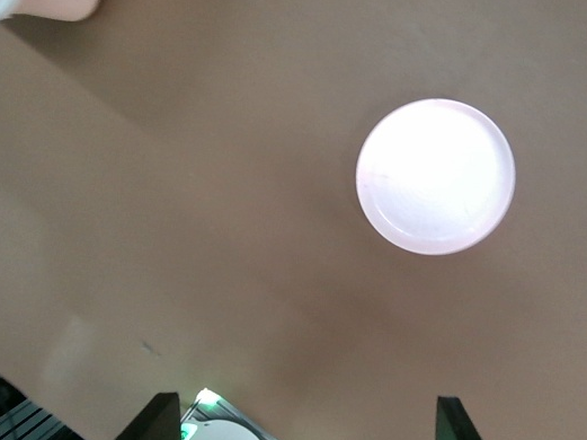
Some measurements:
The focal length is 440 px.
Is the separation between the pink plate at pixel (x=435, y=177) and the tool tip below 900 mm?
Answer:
Yes.
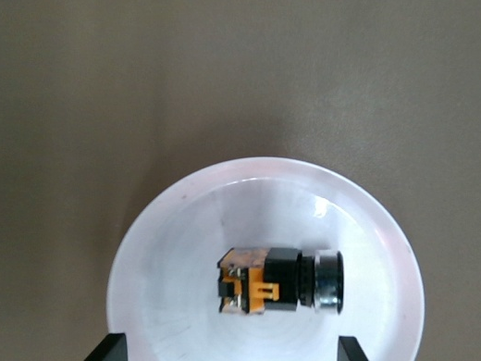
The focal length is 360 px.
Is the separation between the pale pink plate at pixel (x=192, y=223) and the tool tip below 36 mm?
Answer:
No.
